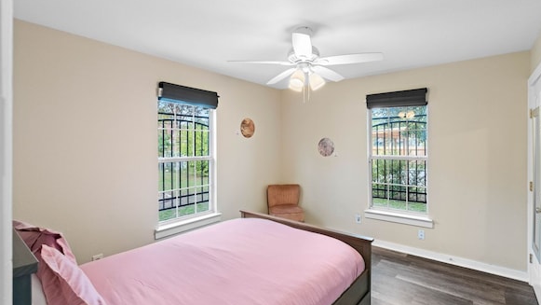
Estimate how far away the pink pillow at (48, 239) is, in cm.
157.0
